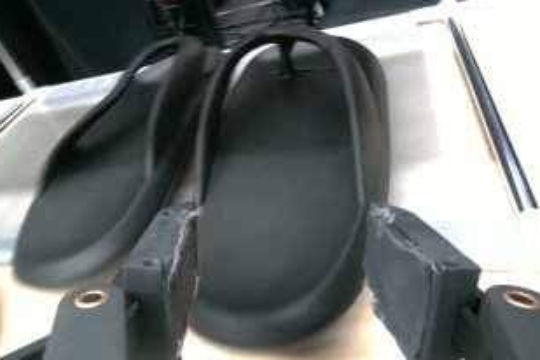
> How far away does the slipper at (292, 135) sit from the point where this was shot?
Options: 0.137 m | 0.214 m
0.214 m
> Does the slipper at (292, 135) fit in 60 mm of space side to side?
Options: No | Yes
No
